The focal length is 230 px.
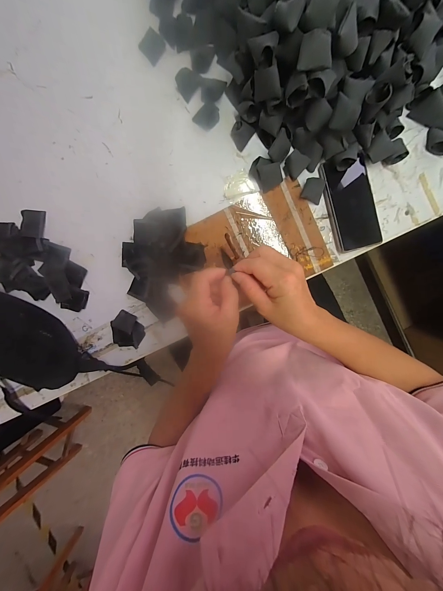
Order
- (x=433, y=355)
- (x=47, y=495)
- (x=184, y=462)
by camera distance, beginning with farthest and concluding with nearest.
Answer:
(x=47, y=495) > (x=433, y=355) > (x=184, y=462)

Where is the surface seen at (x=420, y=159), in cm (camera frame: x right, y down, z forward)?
(34.5, -23.6, 39.7)

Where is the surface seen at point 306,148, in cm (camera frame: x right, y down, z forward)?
(14.5, -24.9, 39.0)

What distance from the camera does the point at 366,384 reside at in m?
0.249

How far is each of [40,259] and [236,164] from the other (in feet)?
1.408

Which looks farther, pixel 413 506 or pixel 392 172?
pixel 392 172

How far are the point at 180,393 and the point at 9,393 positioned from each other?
45.4 cm

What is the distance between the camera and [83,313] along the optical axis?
476mm

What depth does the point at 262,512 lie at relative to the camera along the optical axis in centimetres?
16.8

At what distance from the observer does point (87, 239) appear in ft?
1.500

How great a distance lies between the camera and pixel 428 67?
0.341 m

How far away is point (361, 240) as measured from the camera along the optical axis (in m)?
0.408

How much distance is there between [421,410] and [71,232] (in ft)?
1.953

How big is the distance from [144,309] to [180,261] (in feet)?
0.414

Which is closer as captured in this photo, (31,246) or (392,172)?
(392,172)

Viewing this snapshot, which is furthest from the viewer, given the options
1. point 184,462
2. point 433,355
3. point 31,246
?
point 433,355

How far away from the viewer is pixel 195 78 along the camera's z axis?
397 millimetres

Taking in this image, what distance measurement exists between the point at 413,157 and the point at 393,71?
5.45 inches

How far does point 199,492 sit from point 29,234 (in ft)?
1.739

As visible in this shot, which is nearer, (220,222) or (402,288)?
(220,222)

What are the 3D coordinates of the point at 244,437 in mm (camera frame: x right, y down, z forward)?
(25, 154, 248)

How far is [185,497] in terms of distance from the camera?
0.684 ft

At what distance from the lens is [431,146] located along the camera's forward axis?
38.2cm
